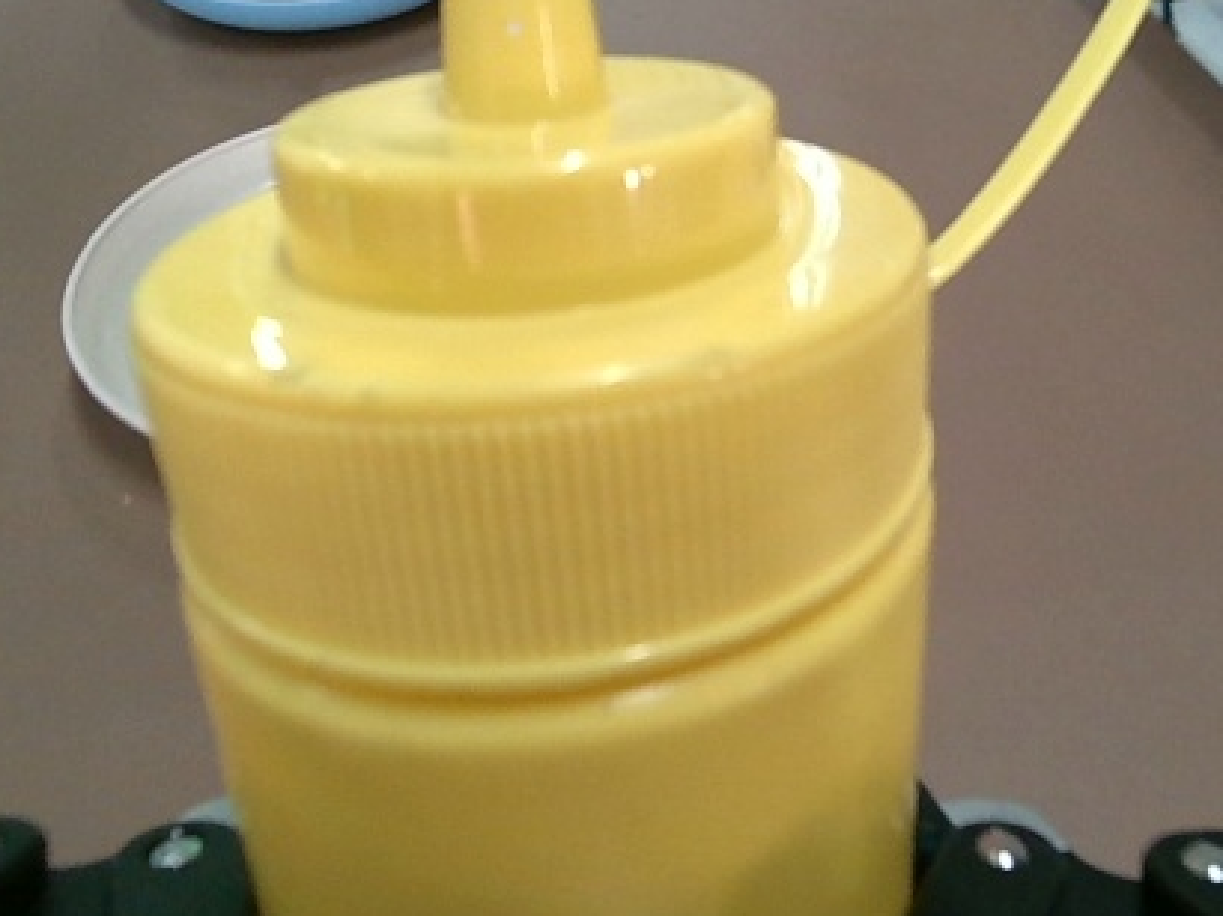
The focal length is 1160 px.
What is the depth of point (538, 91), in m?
0.074
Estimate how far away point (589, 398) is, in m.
0.063
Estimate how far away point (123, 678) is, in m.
0.308
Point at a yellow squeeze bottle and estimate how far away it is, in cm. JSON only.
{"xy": [556, 490], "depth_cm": 6.4}
